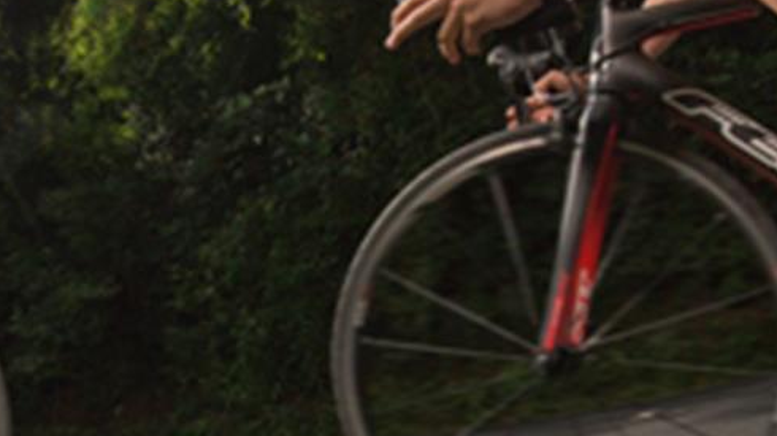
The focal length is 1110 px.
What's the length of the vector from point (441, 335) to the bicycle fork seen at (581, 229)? 0.8 feet
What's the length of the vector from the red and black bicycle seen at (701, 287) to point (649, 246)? 0.3 feet
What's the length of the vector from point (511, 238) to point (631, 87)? 0.8 feet
